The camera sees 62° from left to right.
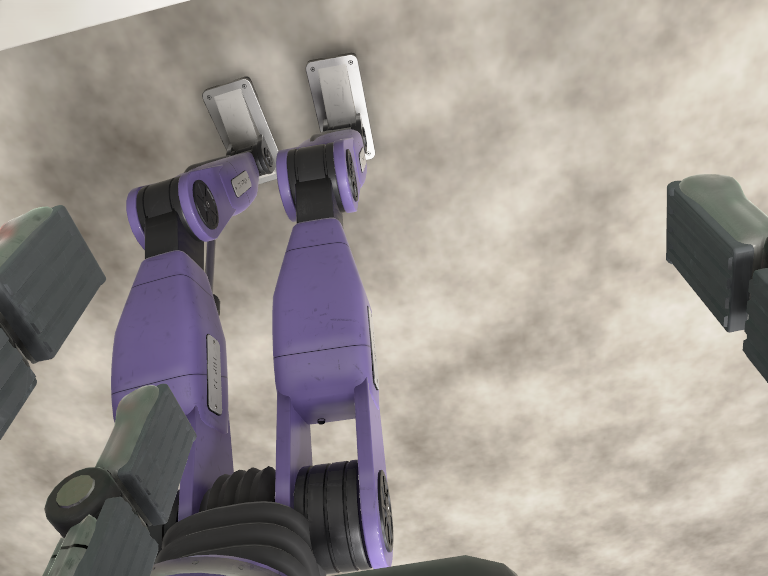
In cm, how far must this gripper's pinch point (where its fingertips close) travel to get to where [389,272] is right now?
132.3

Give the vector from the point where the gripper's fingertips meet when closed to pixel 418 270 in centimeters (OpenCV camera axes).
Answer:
(7.8, -3.8, 132.2)

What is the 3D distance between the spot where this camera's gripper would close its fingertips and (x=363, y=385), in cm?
50.5

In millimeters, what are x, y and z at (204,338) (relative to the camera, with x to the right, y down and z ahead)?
(-201, 57, 722)

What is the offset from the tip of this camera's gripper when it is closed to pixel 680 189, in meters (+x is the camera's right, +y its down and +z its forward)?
(0.062, -0.019, -0.017)

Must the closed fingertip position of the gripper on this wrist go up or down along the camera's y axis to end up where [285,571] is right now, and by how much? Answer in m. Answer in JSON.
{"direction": "down", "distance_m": 0.238}

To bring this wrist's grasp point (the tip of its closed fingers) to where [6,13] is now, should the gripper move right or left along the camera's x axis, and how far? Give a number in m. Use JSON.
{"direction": "left", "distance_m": 0.211}

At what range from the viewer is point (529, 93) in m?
1.254

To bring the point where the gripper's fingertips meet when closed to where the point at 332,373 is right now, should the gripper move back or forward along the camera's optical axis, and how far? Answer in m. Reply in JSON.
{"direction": "forward", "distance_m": 0.496}

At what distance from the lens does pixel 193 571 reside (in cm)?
46.7

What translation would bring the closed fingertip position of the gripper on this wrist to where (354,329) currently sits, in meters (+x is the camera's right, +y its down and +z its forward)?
(-0.032, 0.045, 0.509)

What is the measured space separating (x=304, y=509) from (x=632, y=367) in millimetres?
1280

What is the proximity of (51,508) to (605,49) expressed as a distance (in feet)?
4.189

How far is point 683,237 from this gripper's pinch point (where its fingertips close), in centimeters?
6.5

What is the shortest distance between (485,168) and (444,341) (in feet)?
1.515

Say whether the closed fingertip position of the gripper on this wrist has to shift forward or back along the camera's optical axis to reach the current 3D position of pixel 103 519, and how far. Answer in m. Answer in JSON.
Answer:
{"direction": "back", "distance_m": 0.018}

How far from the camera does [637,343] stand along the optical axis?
161.1 centimetres

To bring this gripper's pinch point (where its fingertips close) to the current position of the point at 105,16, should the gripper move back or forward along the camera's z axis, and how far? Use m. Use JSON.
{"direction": "forward", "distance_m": 0.205}

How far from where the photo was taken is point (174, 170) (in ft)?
4.353

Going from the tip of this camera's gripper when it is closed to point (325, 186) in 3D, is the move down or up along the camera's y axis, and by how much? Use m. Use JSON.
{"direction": "up", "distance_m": 0.121}
